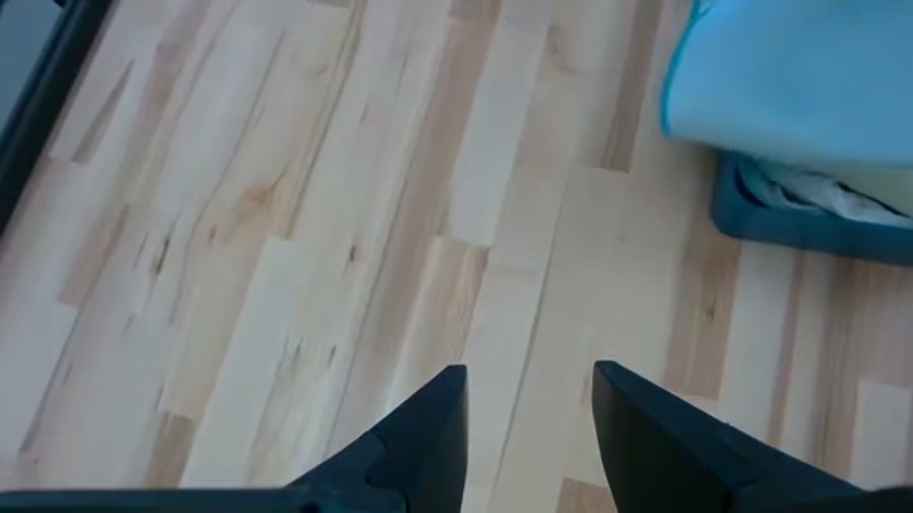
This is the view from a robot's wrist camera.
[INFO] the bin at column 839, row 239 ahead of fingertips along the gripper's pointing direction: 24 centimetres
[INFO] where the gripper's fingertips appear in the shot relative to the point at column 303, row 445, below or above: above
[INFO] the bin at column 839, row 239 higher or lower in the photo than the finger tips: higher
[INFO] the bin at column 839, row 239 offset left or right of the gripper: right 22 centimetres
